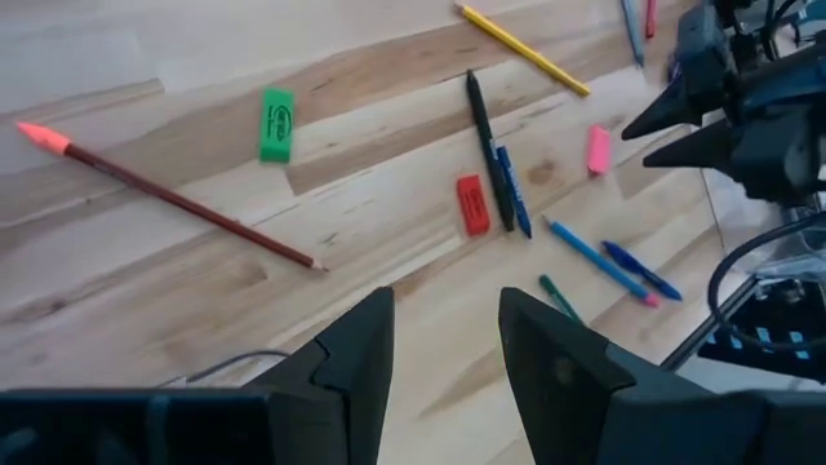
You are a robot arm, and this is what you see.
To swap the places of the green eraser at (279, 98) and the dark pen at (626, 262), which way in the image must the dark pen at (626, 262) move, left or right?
left

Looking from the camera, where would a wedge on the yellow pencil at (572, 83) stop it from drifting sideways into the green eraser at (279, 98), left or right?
left

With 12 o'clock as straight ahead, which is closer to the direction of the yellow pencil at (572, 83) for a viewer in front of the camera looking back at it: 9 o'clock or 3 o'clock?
9 o'clock

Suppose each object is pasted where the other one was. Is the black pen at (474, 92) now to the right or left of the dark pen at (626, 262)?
right

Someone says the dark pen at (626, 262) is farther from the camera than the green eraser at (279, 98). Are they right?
yes

